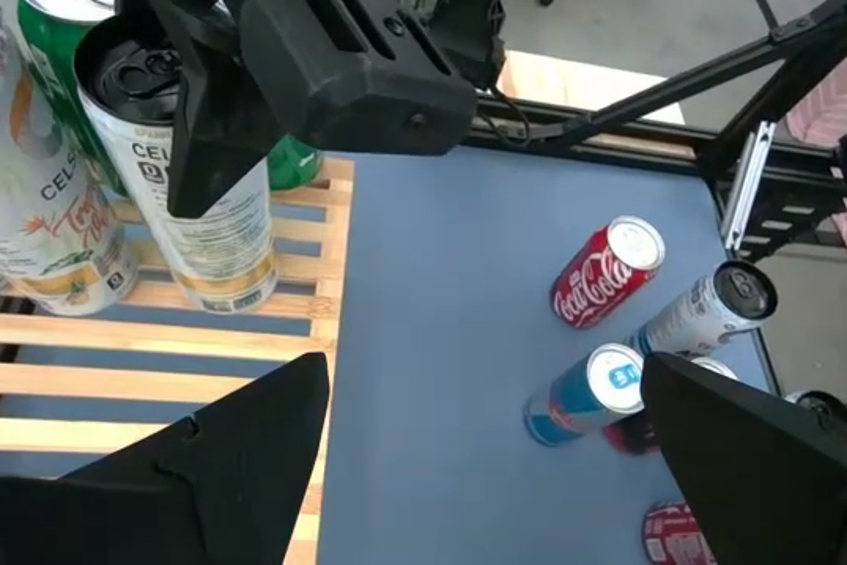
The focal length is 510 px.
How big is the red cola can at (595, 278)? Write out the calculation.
Actual span ~ 12.6 cm
Edge pixels: (555, 312), (654, 229)
Span in the image = sqrt((654 - 555)**2 + (312 - 229)**2) = 129 px
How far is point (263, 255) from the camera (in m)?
0.264
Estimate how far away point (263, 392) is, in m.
0.083
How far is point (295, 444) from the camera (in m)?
0.088
